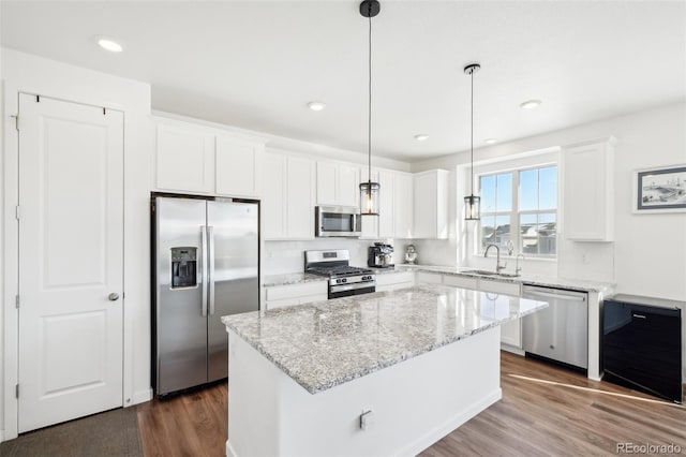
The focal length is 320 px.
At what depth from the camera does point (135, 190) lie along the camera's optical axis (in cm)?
266

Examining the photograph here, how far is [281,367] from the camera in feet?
4.23

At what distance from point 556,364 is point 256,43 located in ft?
13.5

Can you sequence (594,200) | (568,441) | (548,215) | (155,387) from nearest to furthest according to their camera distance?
(568,441) < (155,387) < (594,200) < (548,215)

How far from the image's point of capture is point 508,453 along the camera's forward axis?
209 cm

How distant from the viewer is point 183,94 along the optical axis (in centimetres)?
290

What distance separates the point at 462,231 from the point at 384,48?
3451mm

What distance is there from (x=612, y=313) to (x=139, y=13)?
4386mm

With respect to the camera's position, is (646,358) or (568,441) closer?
(568,441)

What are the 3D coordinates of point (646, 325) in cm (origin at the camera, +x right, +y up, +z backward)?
(267, -85, -285)

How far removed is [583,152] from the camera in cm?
348

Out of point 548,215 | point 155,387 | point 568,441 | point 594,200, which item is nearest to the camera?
point 568,441

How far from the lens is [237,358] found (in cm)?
191

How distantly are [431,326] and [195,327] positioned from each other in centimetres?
208

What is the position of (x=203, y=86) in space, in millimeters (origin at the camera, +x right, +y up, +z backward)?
(-1175, 1193, -2725)

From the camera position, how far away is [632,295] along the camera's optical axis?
10.8ft

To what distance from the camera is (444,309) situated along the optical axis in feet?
7.24

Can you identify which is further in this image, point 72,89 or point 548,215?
point 548,215

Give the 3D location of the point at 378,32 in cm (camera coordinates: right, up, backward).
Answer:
(22, 120, -200)

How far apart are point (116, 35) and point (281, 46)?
103 cm

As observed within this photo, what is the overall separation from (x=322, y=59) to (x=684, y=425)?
3744 millimetres

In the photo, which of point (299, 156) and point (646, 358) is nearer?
point (646, 358)

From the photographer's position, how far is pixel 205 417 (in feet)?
8.11
